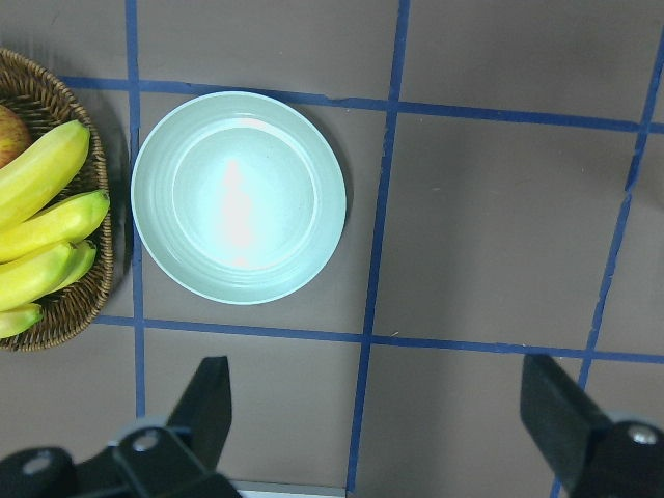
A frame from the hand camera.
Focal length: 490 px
Hey, how wide's the plate? (in cm)
Answer: ~19.6 centimetres
At what distance from the camera does the plate appear? (in cm)
Answer: ~46.2 centimetres
